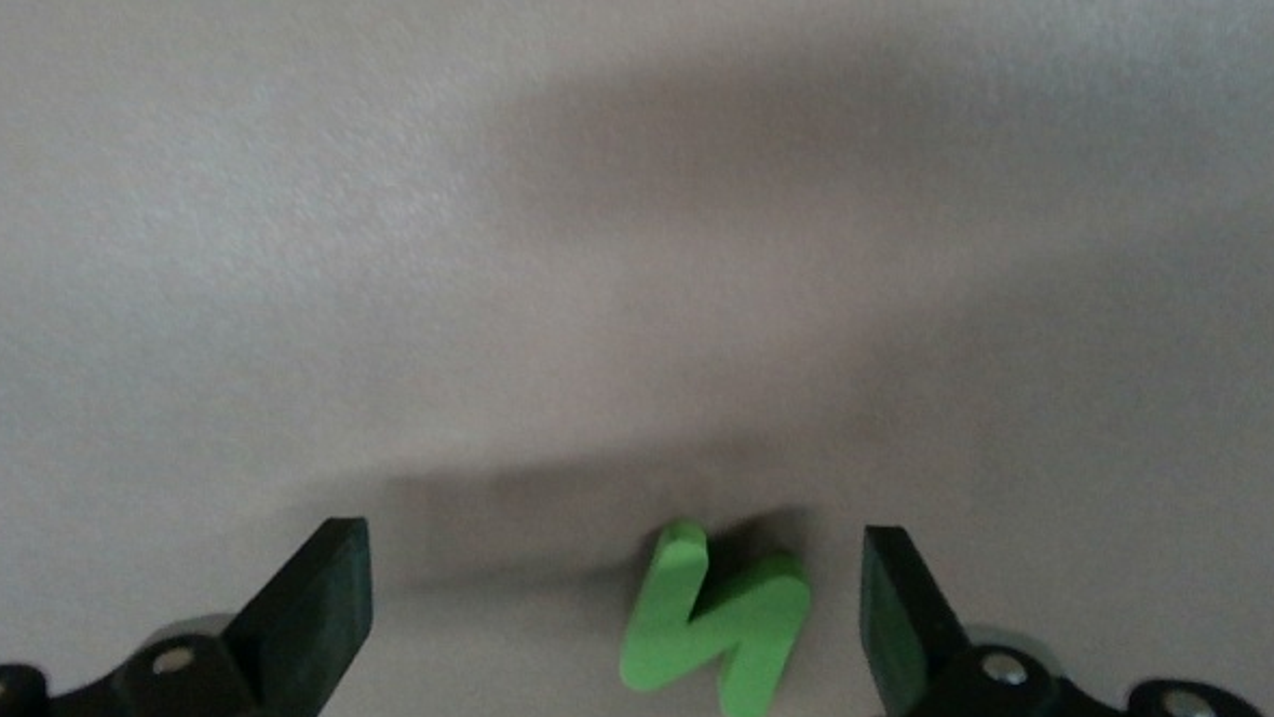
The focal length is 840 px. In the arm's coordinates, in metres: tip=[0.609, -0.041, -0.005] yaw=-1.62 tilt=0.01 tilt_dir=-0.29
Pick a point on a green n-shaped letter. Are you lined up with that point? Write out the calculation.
Green n-shaped letter: at (746, 618)
Where the gripper would land: (617, 563)
Error right in the picture ≈ 0.025 m
Error up in the picture ≈ -0.008 m
Picture right, in the arm's axes = (cos(yaw), sin(yaw)) = (cos(-1.62), sin(-1.62)) = (-0.049, -0.999)
Picture up, in the arm's axes = (-sin(yaw), cos(yaw)) = (0.999, -0.049)
Move = error right * picture right + error up * picture up = 0.025 * (-0.049, -0.999) + (-0.008) * (0.999, -0.049) = (-0.009, -0.025) m
Target = tip + move = (0.609, -0.041) + (-0.009, -0.025) = (0.600, -0.066) m
Length of the move = sqrt((-0.009)^2 + (-0.025)^2) = 0.027 m
Lined up (within 0.02 m)? 0.027 >= 0.02, so no
